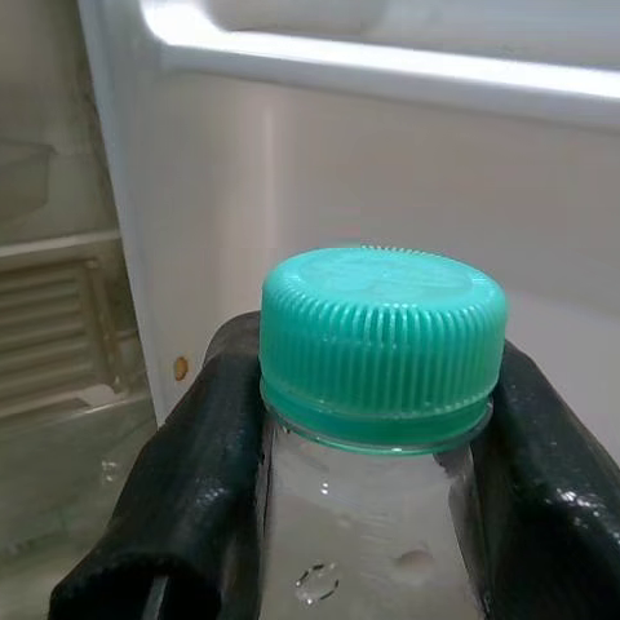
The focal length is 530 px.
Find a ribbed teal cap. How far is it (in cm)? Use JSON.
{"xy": [380, 349], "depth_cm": 5.8}
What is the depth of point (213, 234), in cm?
24.6
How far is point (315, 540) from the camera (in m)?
0.071
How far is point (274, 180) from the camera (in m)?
0.252
